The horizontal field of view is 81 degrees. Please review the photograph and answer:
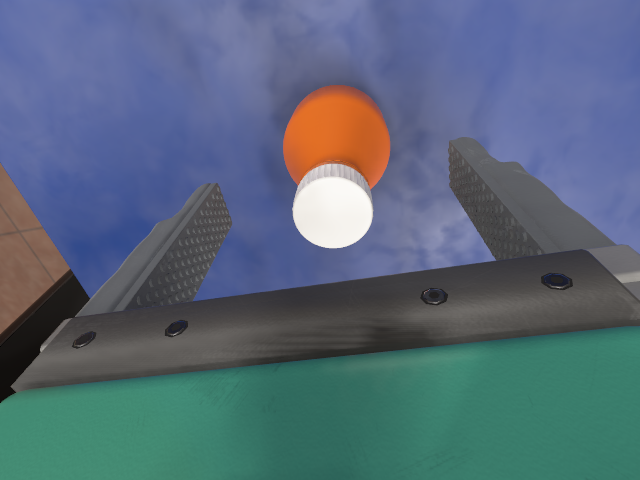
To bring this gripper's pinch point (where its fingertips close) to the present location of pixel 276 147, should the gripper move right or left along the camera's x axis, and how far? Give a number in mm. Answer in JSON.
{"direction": "left", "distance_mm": 37}

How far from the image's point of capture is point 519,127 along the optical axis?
0.252 meters

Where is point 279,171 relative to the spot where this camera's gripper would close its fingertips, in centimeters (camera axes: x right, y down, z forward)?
(-3.6, -2.4, 9.3)

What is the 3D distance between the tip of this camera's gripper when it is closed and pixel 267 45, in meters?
0.114

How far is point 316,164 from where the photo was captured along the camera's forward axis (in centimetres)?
16.6

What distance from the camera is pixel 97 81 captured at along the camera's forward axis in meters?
0.251

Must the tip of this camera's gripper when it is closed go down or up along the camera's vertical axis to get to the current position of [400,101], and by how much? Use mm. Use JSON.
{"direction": "up", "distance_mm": 64}

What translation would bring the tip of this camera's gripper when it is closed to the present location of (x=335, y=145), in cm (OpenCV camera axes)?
(0.1, -1.9, 0.0)

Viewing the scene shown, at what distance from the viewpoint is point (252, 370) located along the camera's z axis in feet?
0.200

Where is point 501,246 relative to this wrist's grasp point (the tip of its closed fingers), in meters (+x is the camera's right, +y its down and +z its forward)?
(0.052, 0.029, -0.064)

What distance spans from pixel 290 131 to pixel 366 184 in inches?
2.96

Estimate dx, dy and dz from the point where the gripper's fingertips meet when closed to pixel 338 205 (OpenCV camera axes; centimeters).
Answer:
(0.1, 1.3, -2.9)

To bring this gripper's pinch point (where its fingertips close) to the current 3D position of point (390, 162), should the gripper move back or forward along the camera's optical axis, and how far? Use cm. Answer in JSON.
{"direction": "forward", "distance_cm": 8.5}

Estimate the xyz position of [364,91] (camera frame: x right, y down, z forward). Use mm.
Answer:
(29, -97, 245)

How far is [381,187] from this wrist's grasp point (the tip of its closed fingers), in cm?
10.4

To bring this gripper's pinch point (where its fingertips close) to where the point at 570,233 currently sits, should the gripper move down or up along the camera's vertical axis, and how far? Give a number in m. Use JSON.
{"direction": "down", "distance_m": 0.025}

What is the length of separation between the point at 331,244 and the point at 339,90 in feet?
0.352

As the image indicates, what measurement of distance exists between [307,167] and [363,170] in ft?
0.091

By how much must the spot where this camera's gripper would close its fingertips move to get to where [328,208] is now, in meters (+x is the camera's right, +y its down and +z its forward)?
(-0.003, 0.014, -0.028)

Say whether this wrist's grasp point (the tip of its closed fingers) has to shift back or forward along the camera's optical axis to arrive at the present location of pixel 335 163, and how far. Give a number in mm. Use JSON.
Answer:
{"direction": "back", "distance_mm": 18}
